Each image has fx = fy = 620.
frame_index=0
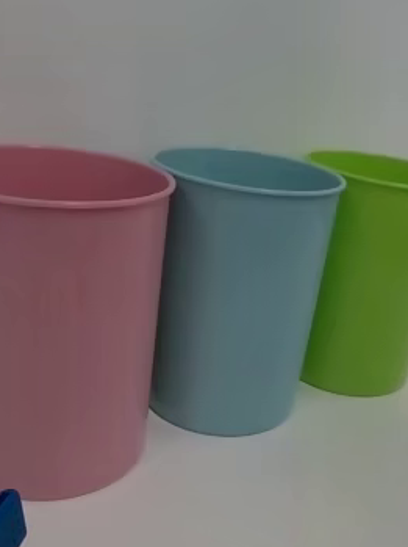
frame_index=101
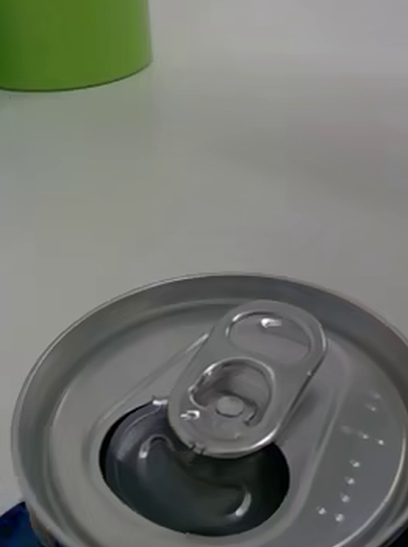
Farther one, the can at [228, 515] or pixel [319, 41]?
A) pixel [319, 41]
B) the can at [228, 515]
A) pixel [319, 41]
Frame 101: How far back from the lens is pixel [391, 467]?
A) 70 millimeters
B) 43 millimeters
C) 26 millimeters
A) 70 millimeters
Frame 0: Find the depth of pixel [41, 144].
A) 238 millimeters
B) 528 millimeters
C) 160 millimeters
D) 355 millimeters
B) 528 millimeters
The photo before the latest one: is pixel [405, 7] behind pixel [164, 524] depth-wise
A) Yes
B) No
A) Yes
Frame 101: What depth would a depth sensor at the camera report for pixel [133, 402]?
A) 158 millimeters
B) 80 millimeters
B) 80 millimeters
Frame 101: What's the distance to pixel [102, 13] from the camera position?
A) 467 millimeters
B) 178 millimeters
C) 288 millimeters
A) 467 millimeters
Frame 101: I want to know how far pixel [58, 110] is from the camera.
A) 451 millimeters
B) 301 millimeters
A) 451 millimeters
